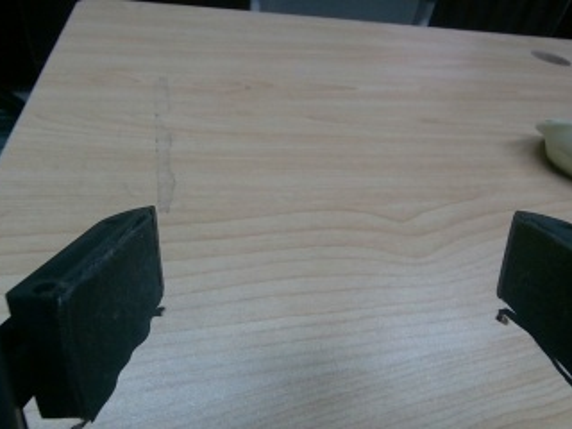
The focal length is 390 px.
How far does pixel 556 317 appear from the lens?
0.249 feet

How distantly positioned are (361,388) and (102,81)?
0.27m

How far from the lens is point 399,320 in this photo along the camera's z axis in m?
0.16

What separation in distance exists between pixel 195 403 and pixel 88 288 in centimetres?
7.7

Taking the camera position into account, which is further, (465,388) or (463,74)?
(463,74)

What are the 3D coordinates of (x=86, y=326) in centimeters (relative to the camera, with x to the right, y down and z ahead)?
(-3.3, 1.8, 6.5)

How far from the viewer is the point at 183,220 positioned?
0.19 meters

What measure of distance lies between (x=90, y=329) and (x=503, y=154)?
0.958ft

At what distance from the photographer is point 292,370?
137 millimetres

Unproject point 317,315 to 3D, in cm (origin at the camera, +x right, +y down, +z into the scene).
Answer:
(1.3, 4.1, 15.6)

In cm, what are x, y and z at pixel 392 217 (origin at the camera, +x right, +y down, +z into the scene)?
(5.7, 0.1, 20.8)

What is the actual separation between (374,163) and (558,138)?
0.429 feet

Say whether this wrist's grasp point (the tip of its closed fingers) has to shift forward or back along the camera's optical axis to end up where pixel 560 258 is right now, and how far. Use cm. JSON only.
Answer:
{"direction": "back", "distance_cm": 3.8}

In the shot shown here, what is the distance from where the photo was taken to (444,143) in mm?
278

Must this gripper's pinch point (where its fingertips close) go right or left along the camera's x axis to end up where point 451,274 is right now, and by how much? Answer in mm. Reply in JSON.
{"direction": "right", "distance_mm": 66}

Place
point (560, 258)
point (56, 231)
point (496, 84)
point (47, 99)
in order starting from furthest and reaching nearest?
point (496, 84)
point (47, 99)
point (56, 231)
point (560, 258)

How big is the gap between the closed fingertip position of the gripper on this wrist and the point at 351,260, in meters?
0.07

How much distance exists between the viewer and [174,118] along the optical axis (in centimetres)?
25.6

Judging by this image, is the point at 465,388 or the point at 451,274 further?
the point at 451,274

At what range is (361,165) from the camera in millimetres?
243

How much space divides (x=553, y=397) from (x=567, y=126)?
0.625 ft

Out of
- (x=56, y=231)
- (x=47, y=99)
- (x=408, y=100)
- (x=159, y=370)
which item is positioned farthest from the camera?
(x=408, y=100)

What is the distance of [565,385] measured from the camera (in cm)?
14.5

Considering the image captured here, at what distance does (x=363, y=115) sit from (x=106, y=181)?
0.19m

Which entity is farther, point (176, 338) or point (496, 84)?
point (496, 84)

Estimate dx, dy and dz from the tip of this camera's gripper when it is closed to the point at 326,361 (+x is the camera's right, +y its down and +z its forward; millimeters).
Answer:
(2, 46, 28)

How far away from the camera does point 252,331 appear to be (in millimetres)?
147
